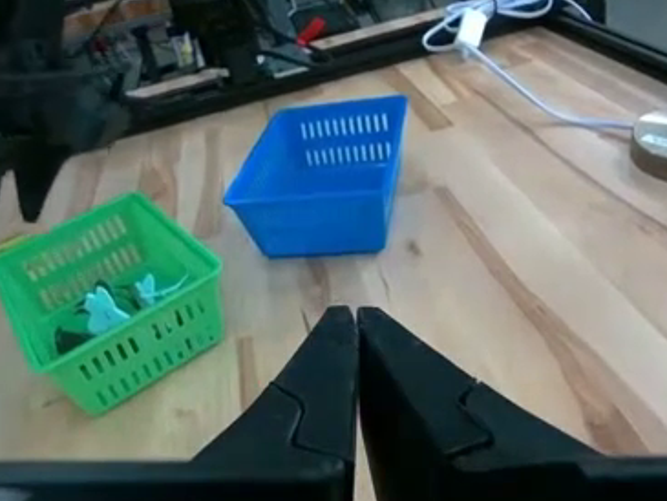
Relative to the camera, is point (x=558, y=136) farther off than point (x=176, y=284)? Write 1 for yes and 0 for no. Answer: 1
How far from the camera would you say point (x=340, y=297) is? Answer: Approximately 380 millimetres.
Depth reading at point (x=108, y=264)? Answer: It's 438 millimetres away.
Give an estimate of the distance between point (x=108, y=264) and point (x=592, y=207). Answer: roughly 346 millimetres
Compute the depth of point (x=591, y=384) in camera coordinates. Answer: That's 289 millimetres.
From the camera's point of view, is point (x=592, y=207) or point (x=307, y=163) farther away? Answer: The farther one is point (x=307, y=163).
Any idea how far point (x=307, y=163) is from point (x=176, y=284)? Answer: It comes to 172 millimetres.
